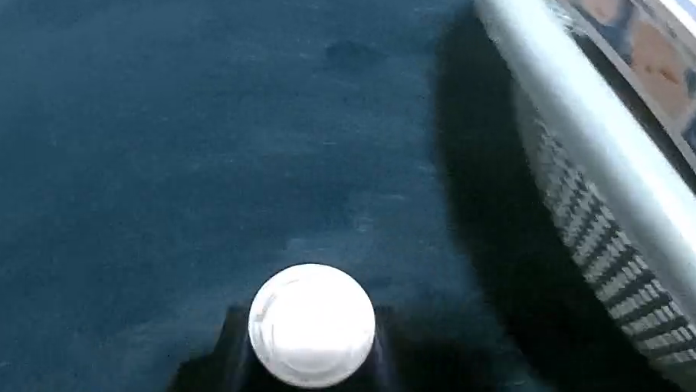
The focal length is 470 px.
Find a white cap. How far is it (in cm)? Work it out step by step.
Pixel: (310, 317)
Endpoints: (248, 326), (374, 326)
Apparent span = 374 − 248 = 126 px
Actual span ≈ 3.2 cm
Depth = focal length × actual span / apparent span = 470 × 3.2 / 126 = 11.9 cm
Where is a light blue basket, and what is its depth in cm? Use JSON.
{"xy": [650, 251], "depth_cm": 5.9}
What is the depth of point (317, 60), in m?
0.180
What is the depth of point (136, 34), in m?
0.204
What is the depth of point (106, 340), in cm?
12.9
